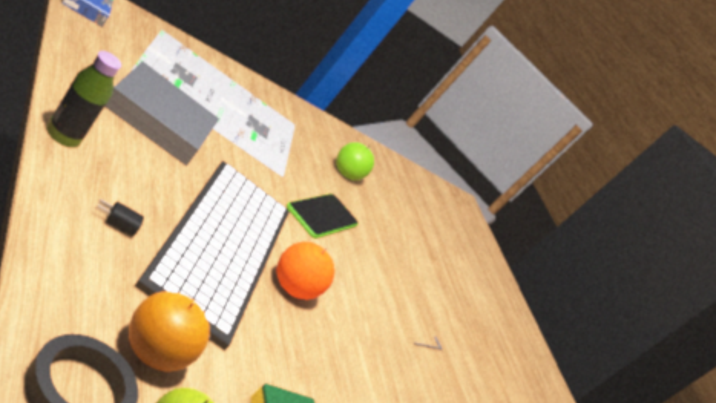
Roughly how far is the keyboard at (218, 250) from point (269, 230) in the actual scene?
About 0.13 m
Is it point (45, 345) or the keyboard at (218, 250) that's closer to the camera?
Point (45, 345)
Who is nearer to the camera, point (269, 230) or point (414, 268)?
Point (269, 230)
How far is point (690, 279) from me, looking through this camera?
About 1.80 m
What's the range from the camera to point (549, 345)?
About 2.02 m
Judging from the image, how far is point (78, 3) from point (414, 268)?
About 0.71 m
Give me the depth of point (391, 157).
About 1.71 m
